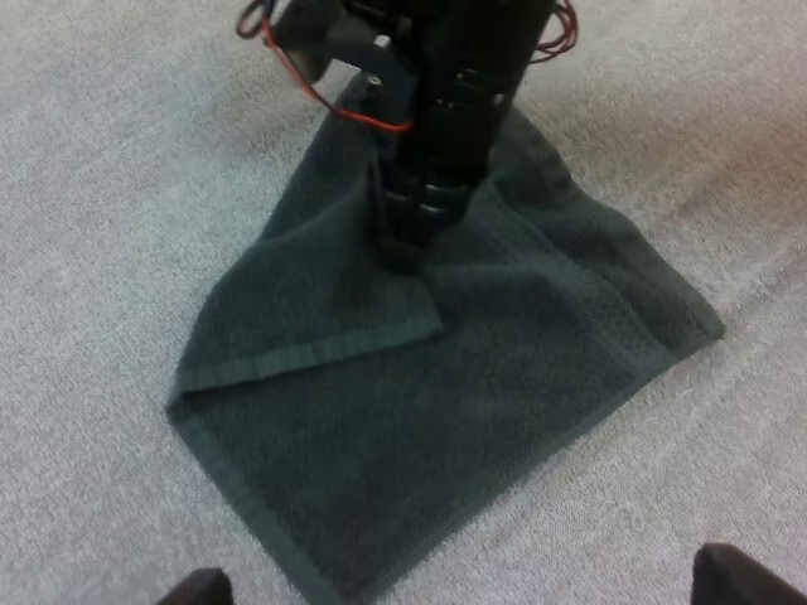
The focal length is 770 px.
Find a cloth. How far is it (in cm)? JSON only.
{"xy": [359, 403], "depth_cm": 39.2}
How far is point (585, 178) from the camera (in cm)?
50.1
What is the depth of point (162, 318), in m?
0.43
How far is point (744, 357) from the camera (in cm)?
44.0
